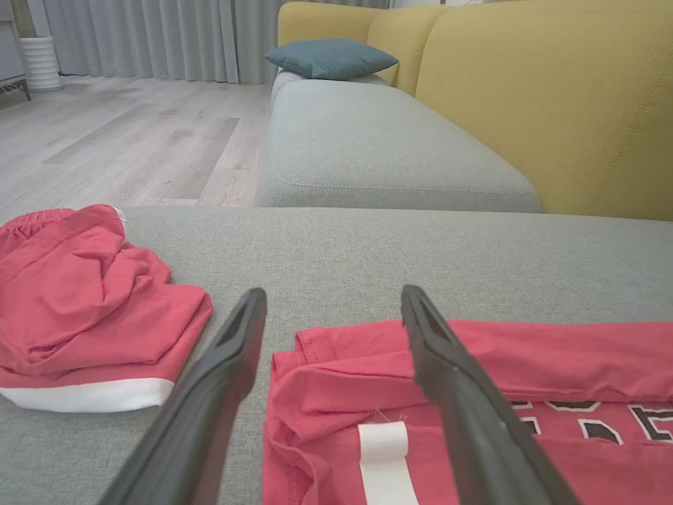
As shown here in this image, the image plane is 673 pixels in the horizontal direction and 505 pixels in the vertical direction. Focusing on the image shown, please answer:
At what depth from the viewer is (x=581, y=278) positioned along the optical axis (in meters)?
0.335

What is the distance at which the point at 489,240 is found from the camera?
0.392m

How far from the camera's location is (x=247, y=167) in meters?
1.574

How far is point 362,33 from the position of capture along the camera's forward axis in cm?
251.1

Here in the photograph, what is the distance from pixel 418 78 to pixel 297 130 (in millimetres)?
948

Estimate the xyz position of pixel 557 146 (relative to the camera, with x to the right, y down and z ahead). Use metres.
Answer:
(0.448, -0.215, 0.696)

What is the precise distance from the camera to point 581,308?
0.296 metres

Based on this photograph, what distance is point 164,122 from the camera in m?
2.067

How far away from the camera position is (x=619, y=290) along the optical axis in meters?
0.324

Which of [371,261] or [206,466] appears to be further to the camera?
[371,261]

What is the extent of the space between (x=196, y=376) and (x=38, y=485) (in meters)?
0.182

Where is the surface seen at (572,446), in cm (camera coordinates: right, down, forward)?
(13.5, 11.1, 18.8)

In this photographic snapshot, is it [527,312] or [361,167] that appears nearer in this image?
[527,312]

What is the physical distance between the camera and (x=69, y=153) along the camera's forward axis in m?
1.531

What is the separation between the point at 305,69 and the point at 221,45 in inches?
88.08

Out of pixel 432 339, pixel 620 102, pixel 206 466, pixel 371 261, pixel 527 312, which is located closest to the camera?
pixel 206 466

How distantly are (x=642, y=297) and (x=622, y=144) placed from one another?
1.319ft

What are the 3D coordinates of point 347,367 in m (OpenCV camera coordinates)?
(0.006, 0.066, 0.195)

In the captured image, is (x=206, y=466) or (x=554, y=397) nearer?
(x=206, y=466)

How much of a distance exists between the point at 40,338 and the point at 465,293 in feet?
1.015

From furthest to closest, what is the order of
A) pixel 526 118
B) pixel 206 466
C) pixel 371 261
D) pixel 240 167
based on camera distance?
pixel 240 167
pixel 526 118
pixel 371 261
pixel 206 466

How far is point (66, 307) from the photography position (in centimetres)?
20.4

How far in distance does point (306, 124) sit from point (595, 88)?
0.583 m
